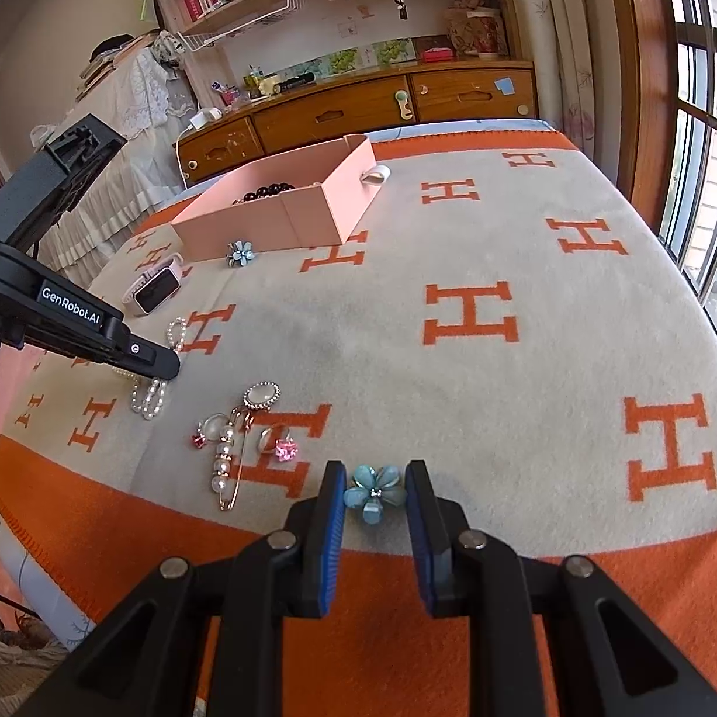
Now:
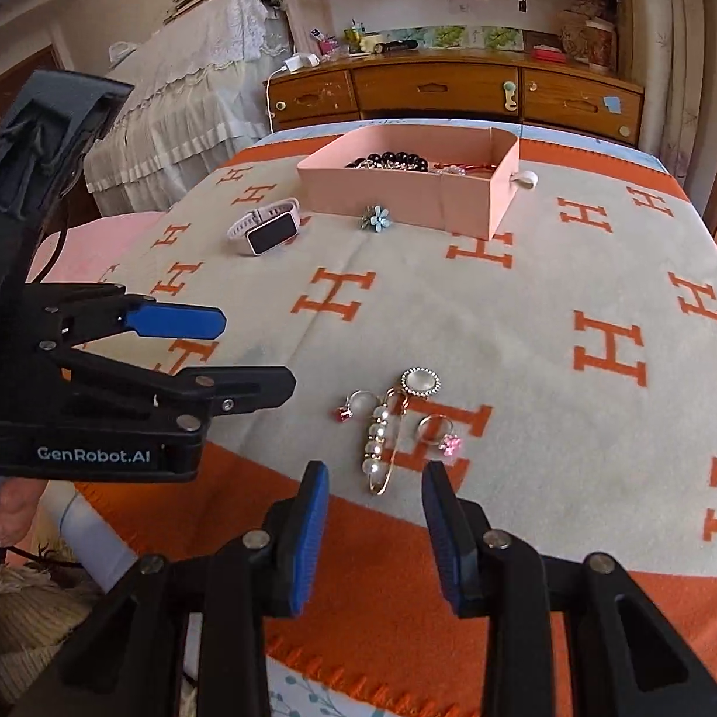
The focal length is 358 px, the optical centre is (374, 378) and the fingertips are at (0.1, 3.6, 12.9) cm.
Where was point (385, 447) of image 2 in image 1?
[232, 464]
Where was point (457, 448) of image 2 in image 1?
[295, 453]
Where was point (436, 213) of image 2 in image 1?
[290, 232]
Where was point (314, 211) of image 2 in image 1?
[195, 261]
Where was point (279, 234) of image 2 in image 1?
[164, 289]
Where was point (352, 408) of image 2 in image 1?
[207, 432]
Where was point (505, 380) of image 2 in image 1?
[345, 374]
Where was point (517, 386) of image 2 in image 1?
[358, 377]
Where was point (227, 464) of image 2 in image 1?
[120, 503]
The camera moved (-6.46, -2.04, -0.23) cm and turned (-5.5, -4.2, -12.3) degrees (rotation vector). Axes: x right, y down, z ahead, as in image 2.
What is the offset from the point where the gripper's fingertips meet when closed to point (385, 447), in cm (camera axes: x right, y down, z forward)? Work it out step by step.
Match in image 1: (232, 464)
Lens distortion: too large to triangulate
Depth by eye: about 16.3 cm
Right of the camera = (x - centre x) * depth / focal length = (385 - 374) * 16.3 / 358 = 0.5 cm
Down from the camera = (y - centre y) * depth / focal length = (447 - 378) * 16.3 / 358 = 3.1 cm
Offset = (right, down, depth) - fingertips = (0.5, 3.1, 16.3) - (0.1, 3.6, 12.9) = (0.4, -0.5, 3.4) cm
Between the fingers? no
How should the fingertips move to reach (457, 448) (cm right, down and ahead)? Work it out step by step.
Match in image 1: (295, 453)
Lens distortion: small
With the camera's turn undone = (295, 453) rotated by (5.5, 4.2, 12.3) degrees = (313, 402)
Shift in x = 313 - 457 = -144 px
Pixels from centre = 313 - 374 = -61 px
Depth = (focal length * move right - pixels from centre * move ahead) / shift = (358 * (-6.46) - (-61) * (-0.23)) / (-144) = (-2312.68 - 14.03) / (-144) = -2326.71 / (-144) = 16.2 cm
Right of the camera: about 3.9 cm
Down from the camera: about 3.3 cm
Offset = (right, down, depth) - fingertips = (3.9, 3.3, 16.2) - (0.1, 3.6, 12.9) = (3.8, -0.3, 3.3) cm
Between the fingers? no
